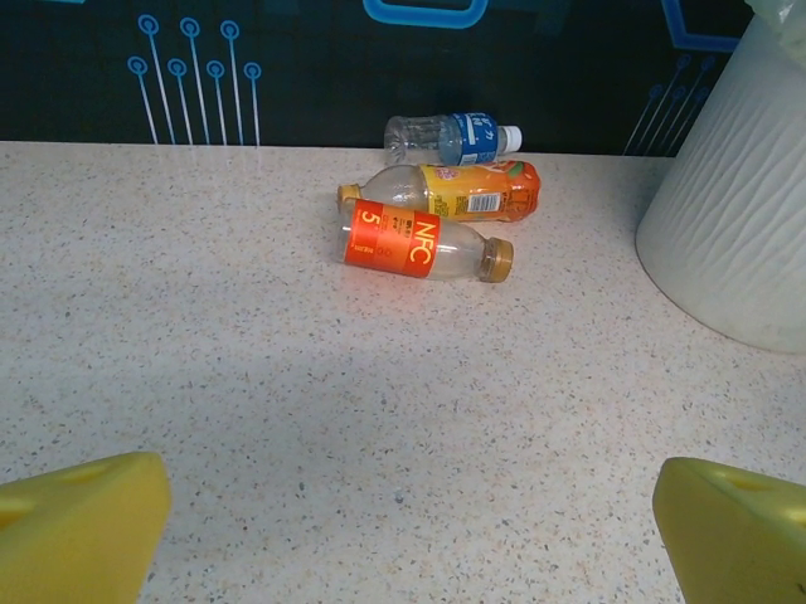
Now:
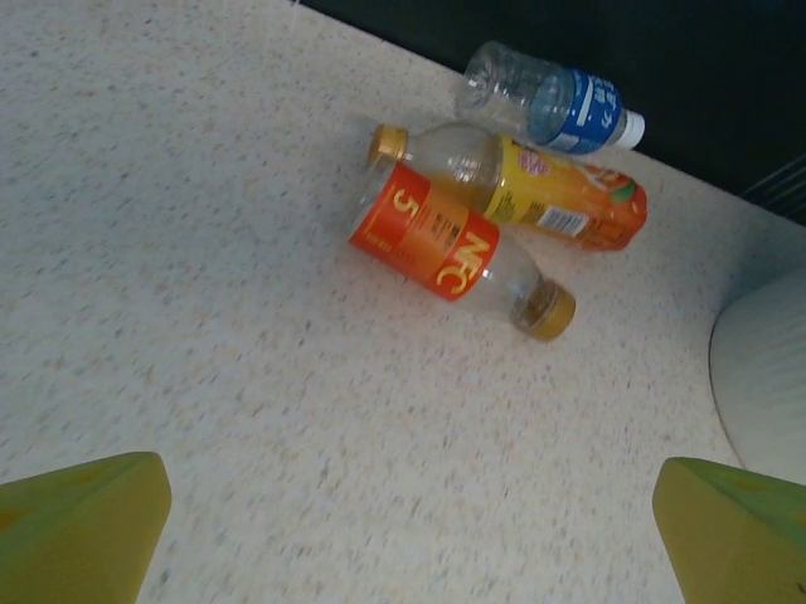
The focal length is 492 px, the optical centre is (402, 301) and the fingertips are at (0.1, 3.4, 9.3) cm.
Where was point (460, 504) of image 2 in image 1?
[487, 397]
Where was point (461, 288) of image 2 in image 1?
[429, 258]
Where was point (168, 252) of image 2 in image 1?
[232, 306]
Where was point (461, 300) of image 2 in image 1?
[433, 268]
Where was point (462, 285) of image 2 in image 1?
[428, 255]
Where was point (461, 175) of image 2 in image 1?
[402, 196]
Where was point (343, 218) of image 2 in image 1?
[337, 253]
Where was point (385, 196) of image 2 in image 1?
[356, 218]
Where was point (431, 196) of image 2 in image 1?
[385, 209]
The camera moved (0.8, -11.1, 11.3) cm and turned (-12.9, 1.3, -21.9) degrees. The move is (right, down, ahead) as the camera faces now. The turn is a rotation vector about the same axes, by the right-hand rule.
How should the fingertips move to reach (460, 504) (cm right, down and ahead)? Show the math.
Same point in image 1: (487, 397)
Lens distortion: small
With the camera's turn undone = (487, 397) rotated by (12.9, -1.3, 21.9) degrees = (454, 309)
Disparity in y = 309 − 504 = -195 px
Pixels from centre = 309 − 301 = 8 px
Depth = (focal length × move down − pixels from centre × move ahead) ÷ disparity = (492 × (-11.1) − 8 × 11.3) ÷ (-195) = (-5461.2 − 90.4) ÷ (-195) = -5551.6 ÷ (-195) = 28.5 cm
Right of the camera ≈ 3.3 cm
Down from the camera ≈ 11.9 cm
Offset = (right, down, depth) − fingertips = (3.3, 11.9, 28.5) − (0.1, 3.4, 9.3) = (3.2, 8.5, 19.2) cm
Would the fingertips close on that exact spot? no
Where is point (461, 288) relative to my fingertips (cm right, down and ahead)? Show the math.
Same point in image 1: (429, 258)
Lens distortion: small
With the camera's turn undone = (429, 258) rotated by (12.9, -1.3, 21.9) degrees = (455, 157)
Disparity in y = 157 − 288 = -131 px
Pixels from centre = 157 − 301 = -144 px
Depth = (focal length × move down − pixels from centre × move ahead) ÷ disparity = (492 × (-11.1) − (-144) × 11.3) ÷ (-131) = (-5461.2 − (-1627.2)) ÷ (-131) = -3834 ÷ (-131) = 29.3 cm
Right of the camera = (x − centre x) × depth ÷ focal length = (461 − 402) × 29.3 ÷ 492 = 3.5 cm
Down from the camera = (y − centre y) × depth ÷ focal length = (288 − 301) × 29.3 ÷ 492 = -0.8 cm
Offset = (right, down, depth) − fingertips = (3.5, -0.8, 29.3) − (0.1, 3.4, 9.3) = (3.4, -4.2, 20.0) cm
Would the fingertips close on that exact spot? no
